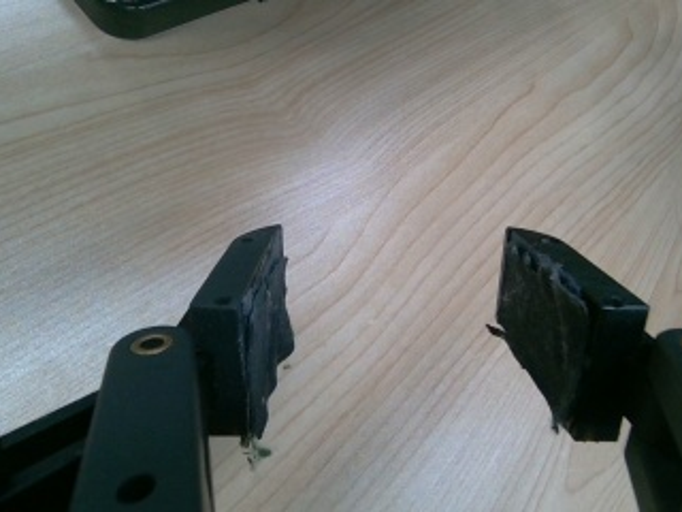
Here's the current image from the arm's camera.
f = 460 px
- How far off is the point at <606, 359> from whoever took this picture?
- 7.0 centimetres.
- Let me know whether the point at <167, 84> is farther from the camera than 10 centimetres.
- Yep.
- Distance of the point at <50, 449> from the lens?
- 6.4 centimetres.
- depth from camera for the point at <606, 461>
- 17.8 centimetres.
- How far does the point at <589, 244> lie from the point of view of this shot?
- 21.9 centimetres.
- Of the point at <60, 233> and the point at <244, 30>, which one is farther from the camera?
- The point at <244, 30>.
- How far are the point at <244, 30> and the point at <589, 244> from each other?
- 18.2 centimetres.
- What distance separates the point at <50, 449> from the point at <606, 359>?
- 8.2 centimetres.
